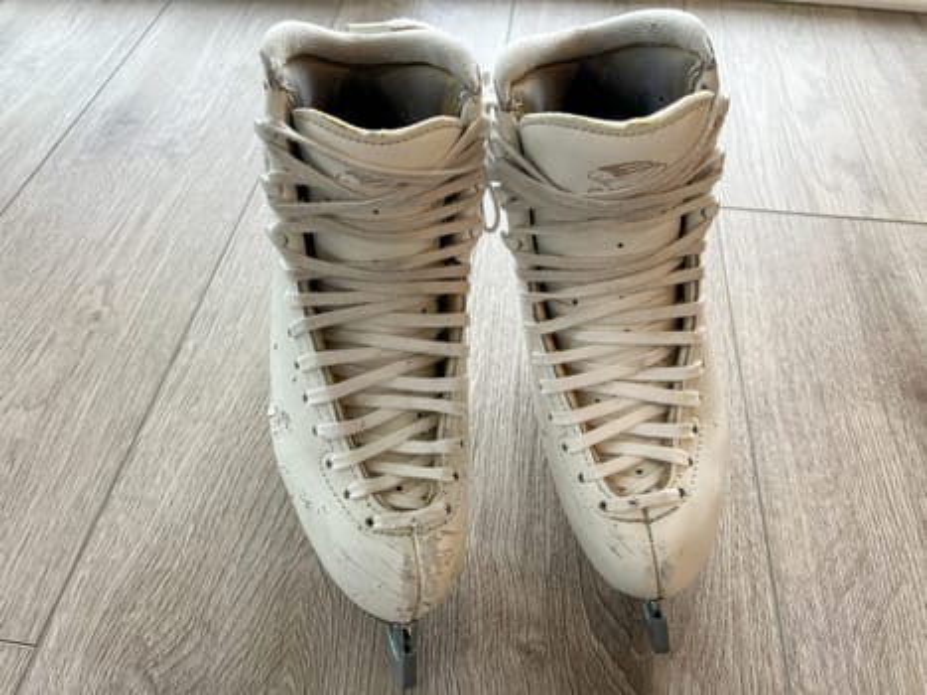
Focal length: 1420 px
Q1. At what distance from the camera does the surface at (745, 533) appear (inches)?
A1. The surface at (745, 533) sits about 25.0 in away.

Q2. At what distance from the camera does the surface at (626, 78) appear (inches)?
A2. The surface at (626, 78) sits about 24.0 in away.

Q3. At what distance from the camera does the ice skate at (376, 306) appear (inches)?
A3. The ice skate at (376, 306) sits about 23.3 in away.

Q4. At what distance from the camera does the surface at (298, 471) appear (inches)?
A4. The surface at (298, 471) sits about 23.6 in away.

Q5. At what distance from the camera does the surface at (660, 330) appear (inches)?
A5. The surface at (660, 330) sits about 24.0 in away.

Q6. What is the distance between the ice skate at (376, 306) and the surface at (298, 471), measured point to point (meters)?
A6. Straight line: 0.077 m.

